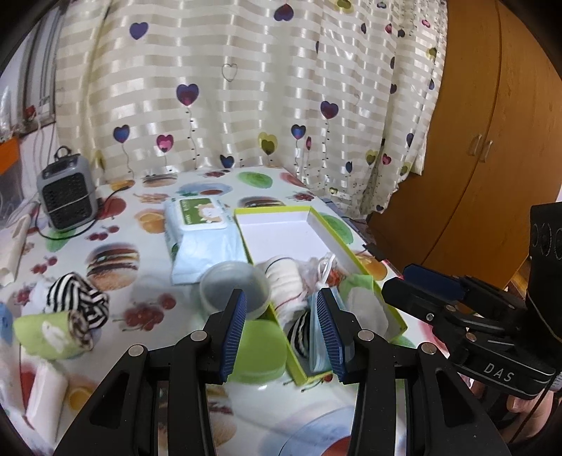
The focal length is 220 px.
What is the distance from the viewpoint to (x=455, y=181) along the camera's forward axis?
66.2 cm

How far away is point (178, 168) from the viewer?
531mm

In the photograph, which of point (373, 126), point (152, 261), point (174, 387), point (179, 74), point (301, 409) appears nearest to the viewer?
point (174, 387)

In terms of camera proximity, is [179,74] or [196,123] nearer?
[179,74]

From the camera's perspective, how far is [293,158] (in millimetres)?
641

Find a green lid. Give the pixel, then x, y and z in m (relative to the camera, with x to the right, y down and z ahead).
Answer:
(260,354), at (-0.016, 0.091, 0.151)

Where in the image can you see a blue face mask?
(316, 340)

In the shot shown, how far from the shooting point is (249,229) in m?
0.369

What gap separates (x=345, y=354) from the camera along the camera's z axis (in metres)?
0.070

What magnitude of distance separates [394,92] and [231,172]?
730mm

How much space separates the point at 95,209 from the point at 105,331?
25.7cm

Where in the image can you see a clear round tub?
(234, 286)

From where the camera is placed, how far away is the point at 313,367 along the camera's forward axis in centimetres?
17.7

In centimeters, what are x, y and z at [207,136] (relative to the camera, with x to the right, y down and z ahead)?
(-20.3, -28.5, 53.3)

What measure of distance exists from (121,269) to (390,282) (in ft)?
1.047

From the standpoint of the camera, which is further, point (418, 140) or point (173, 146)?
point (418, 140)

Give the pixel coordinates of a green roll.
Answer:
(49,337)

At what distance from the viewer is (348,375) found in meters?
0.064

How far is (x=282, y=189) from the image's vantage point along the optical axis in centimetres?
51.9

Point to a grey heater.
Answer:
(67, 193)

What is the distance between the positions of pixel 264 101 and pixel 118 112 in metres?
0.399

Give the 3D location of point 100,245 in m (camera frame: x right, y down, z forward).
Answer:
(-0.294, 0.012, 0.264)

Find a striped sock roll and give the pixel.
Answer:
[76,298]
